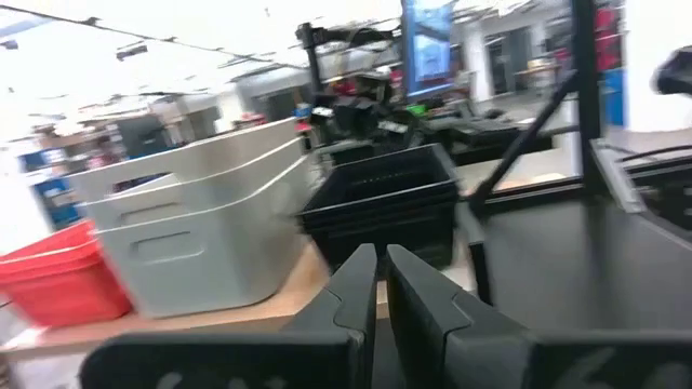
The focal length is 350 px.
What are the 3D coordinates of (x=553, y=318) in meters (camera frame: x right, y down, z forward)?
(0.226, 0.134, 0.384)

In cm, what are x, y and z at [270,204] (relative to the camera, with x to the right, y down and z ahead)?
(-6.7, 0.6, 29.9)

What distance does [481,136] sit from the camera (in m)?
1.021

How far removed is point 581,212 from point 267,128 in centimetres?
56.5

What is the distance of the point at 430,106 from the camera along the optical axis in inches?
45.44

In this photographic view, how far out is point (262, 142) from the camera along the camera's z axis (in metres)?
0.311

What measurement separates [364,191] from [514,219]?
393 millimetres

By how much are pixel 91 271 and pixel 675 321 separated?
543 millimetres

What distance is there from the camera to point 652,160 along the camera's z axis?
696 millimetres

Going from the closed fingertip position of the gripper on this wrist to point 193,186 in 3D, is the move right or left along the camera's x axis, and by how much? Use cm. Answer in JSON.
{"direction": "left", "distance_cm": 11.5}

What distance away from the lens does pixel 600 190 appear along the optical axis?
648 millimetres

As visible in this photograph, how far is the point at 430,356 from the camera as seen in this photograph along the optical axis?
65 mm

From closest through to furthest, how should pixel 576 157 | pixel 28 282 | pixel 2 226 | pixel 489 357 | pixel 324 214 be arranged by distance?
1. pixel 489 357
2. pixel 324 214
3. pixel 28 282
4. pixel 576 157
5. pixel 2 226

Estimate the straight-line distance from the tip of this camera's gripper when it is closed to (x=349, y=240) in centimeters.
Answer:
13.0

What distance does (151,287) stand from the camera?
0.273 m

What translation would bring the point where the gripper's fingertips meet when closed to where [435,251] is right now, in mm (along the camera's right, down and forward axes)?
(49, 18, 132)

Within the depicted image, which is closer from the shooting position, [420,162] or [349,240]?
[349,240]

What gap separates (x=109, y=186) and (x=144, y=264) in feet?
0.207

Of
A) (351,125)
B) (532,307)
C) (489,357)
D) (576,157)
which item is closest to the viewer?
(489,357)

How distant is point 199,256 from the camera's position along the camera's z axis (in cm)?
25.4

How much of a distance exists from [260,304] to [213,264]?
0.048 meters

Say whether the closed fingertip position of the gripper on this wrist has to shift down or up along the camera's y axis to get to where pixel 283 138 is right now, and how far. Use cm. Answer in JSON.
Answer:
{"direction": "up", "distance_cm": 8.0}

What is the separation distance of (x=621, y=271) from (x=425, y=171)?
29.6 centimetres

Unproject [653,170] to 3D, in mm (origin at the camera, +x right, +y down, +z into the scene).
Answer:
(575, -51, 653)

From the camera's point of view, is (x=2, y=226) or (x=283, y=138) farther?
(x=2, y=226)

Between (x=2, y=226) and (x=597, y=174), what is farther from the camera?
(x=2, y=226)

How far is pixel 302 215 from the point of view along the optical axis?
0.236 metres
